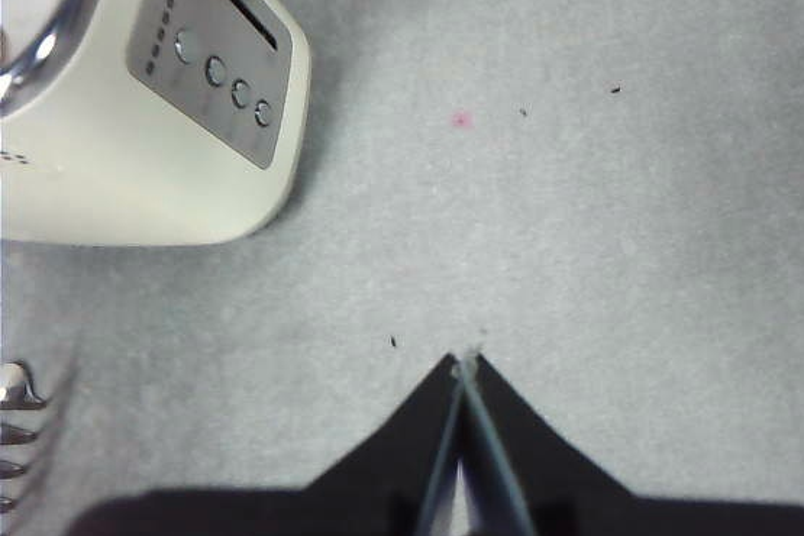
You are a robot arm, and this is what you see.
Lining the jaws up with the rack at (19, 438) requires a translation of 26.1 centimeters to the left and 16.9 centimeters down.
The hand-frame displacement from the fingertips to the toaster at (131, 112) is 13.4 centimeters to the left, 2.6 centimeters up and 14.2 centimeters forward.
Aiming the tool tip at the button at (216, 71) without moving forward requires 11.6 centimeters to the left and 3.6 centimeters up.
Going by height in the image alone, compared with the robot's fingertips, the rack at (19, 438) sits lower.
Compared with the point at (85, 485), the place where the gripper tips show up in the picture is higher.
